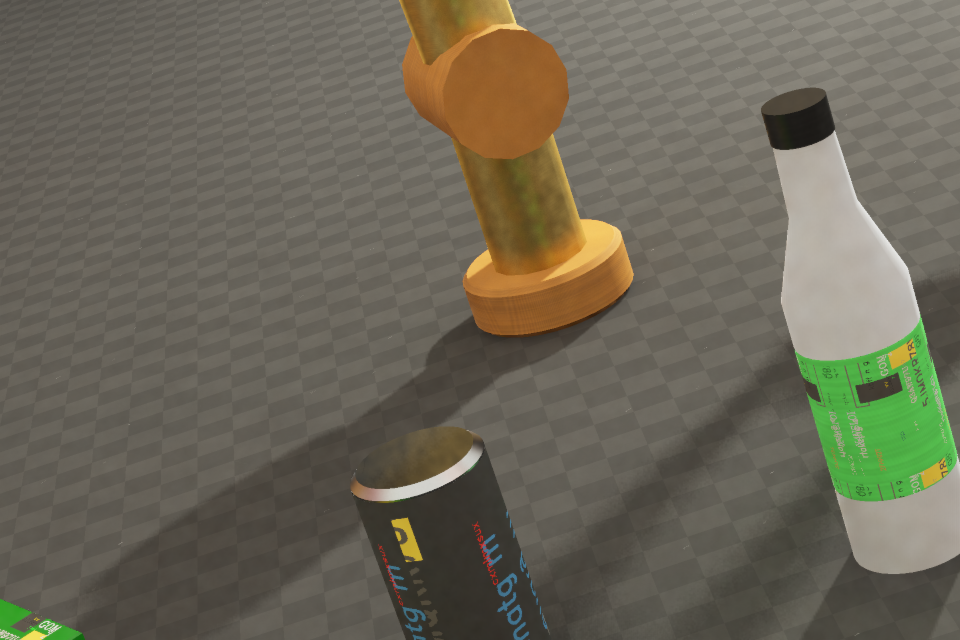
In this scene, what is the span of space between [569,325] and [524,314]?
0.096 feet

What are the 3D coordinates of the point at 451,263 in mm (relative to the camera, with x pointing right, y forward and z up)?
(-20, 1748, 40)

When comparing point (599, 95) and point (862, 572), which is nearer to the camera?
point (862, 572)

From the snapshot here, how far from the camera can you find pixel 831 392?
1.149 m

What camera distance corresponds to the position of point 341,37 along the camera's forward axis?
241.1cm

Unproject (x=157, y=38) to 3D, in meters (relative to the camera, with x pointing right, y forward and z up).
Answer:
(-0.341, 2.643, 0.298)

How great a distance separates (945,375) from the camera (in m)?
1.354

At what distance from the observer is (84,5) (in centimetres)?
290.8

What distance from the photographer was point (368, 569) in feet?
4.446

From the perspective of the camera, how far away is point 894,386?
114.2 cm

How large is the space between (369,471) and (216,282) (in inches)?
28.34

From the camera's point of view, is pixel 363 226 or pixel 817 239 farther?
pixel 363 226

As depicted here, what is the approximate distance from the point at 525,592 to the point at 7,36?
1.852m

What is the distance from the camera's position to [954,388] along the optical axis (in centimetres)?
133.7

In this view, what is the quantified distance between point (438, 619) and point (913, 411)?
240 mm

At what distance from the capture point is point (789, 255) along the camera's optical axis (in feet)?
3.746
